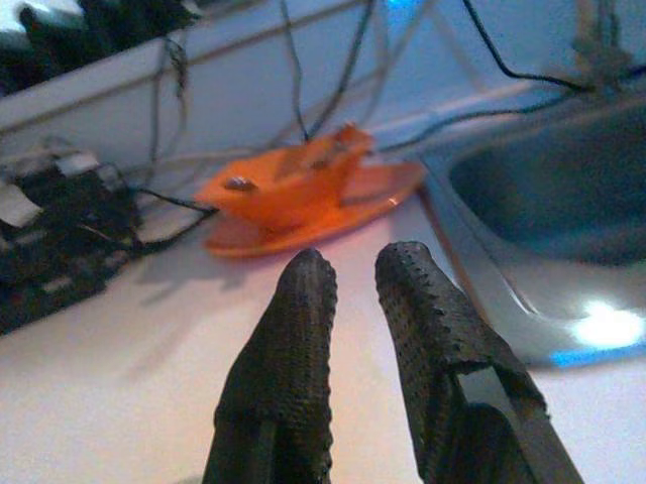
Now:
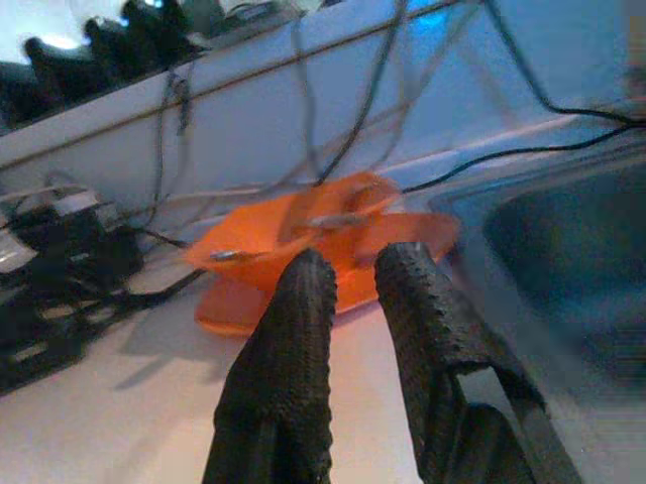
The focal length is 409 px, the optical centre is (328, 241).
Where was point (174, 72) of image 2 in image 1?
[168, 38]
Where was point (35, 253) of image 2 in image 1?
[42, 209]
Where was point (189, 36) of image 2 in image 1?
[182, 3]
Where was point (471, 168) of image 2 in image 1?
[440, 130]
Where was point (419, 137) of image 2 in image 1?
[395, 101]
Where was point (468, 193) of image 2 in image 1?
[438, 148]
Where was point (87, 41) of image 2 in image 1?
[82, 11]
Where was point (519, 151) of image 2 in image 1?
[483, 113]
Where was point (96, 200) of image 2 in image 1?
[95, 161]
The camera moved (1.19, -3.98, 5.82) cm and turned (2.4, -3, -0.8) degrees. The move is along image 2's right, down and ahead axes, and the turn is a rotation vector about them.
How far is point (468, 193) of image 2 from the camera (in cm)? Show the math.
Same point in image 1: (438, 148)
Lens distortion: small
Corrected for the turn = (438, 148) rotated by (-2.4, 3, 0.8) degrees = (461, 166)
Disparity in y = 166 − 193 = -27 px
Pixels from centre = 166 − 241 = -75 px
Depth = (focal length × move down − pixels from centre × move ahead) ÷ disparity = (409 × (-3.98) − (-75) × 5.82) ÷ (-27) = (-1627.82 − (-436.5)) ÷ (-27) = -1191.32 ÷ (-27) = 44.1 cm
